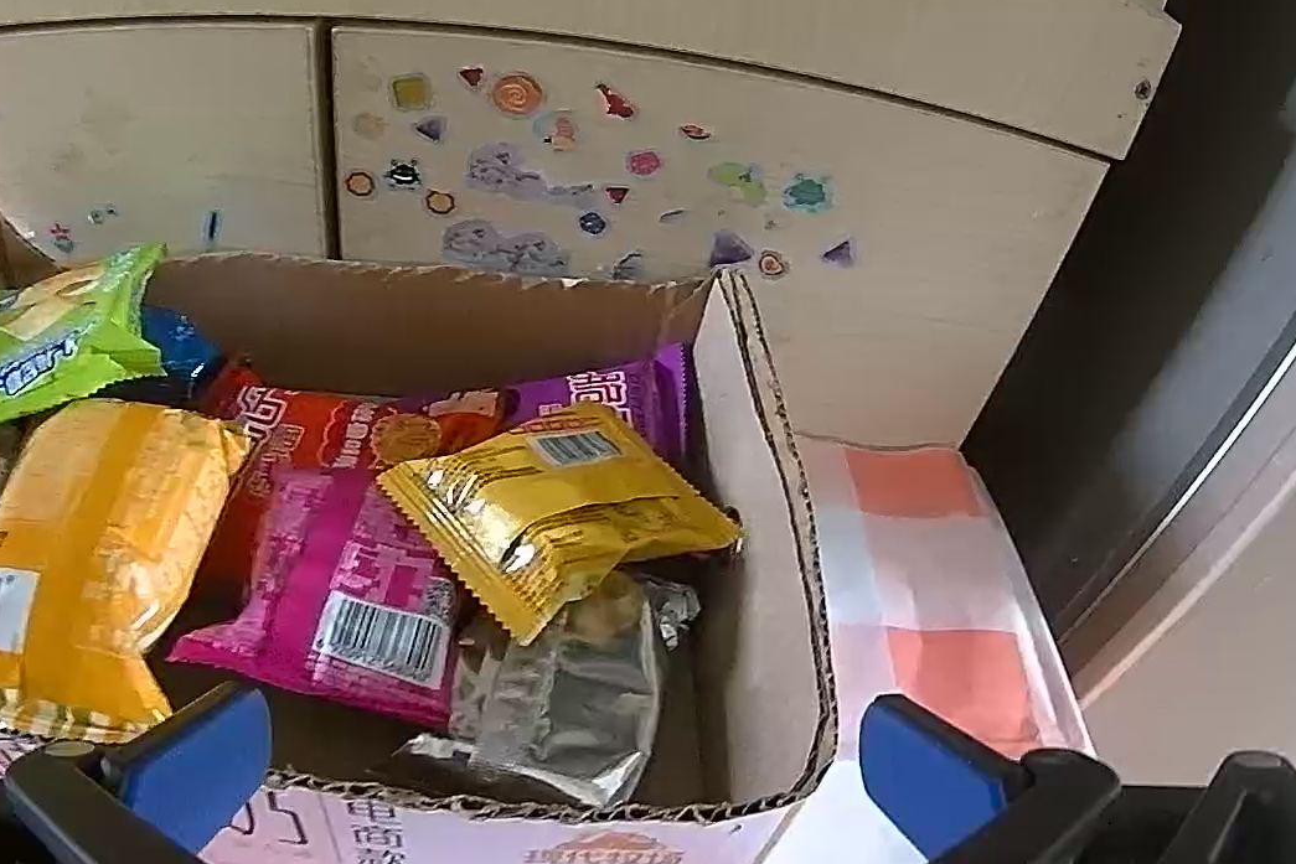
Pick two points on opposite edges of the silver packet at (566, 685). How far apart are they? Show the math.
Physical size ≈ 5.5 cm
Endpoints: (458, 641), (657, 722)
Size in pixels = sqrt((657 - 458)^2 + (722 - 641)^2) = 215 px
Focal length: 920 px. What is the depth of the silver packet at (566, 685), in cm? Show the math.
Distance = focal length * physical size / size in pixels = 920 * 5.5 / 215 = 23.5 cm
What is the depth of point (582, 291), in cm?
32.0
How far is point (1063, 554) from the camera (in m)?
0.415
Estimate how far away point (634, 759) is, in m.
0.224
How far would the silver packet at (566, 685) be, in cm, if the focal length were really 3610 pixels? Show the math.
Distance = focal length * physical size / size in pixels = 3610 * 5.5 / 215 = 92.3 cm
